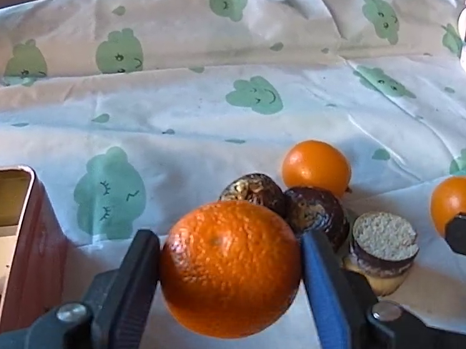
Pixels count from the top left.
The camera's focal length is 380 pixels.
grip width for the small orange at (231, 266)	4 centimeters
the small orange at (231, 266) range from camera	10 centimeters
